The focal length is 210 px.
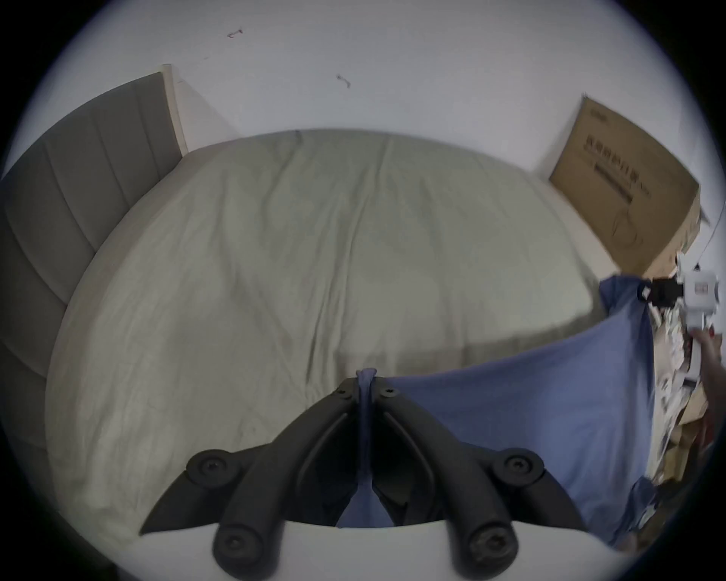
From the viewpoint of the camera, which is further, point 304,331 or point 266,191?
point 266,191

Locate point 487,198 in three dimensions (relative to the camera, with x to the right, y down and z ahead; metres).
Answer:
(0.264, -0.199, 0.381)

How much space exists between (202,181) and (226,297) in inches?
13.94

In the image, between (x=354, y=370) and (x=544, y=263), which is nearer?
(x=354, y=370)

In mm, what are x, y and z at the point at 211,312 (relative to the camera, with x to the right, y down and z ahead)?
(-156, 21, 185)

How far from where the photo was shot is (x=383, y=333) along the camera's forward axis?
193 millimetres

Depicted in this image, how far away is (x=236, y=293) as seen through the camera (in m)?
0.200

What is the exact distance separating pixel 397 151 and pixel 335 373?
1.716ft

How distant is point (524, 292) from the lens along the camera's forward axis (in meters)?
0.241

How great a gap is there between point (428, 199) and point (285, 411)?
36.0 cm

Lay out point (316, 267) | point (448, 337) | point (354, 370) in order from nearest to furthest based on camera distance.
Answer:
1. point (354, 370)
2. point (448, 337)
3. point (316, 267)

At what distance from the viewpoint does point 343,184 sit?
0.335 meters

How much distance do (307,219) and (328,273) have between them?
9.9 centimetres

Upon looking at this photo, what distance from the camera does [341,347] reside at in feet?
0.598

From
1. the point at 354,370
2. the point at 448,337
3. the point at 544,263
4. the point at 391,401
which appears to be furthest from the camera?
the point at 544,263

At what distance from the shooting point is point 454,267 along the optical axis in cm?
24.9

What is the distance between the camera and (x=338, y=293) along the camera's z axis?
0.212 metres

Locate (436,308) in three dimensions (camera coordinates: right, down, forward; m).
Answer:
(0.075, 0.018, 0.213)

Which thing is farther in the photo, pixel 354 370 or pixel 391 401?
pixel 354 370

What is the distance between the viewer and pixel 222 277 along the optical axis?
21.0cm

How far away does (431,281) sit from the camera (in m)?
0.232

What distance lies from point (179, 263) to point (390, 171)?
0.398 metres

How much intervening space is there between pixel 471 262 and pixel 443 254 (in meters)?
0.040
